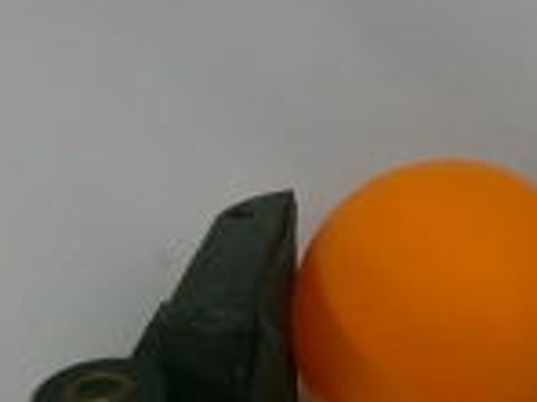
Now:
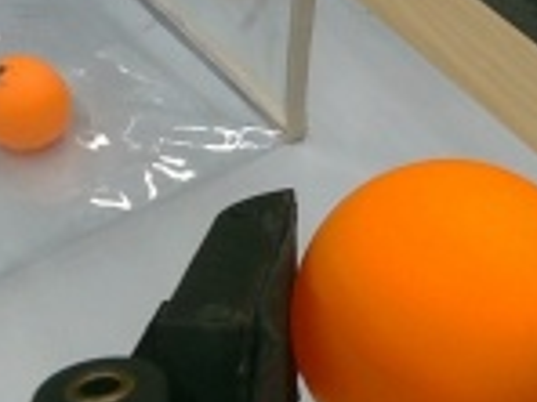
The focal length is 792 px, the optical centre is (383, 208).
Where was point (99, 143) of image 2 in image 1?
out of view
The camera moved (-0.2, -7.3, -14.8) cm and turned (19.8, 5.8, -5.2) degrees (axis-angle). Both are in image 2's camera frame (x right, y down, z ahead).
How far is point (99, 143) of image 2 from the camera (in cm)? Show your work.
Same point in image 1: out of view, so can't triangulate
Estimated depth ≈ 35.7 cm
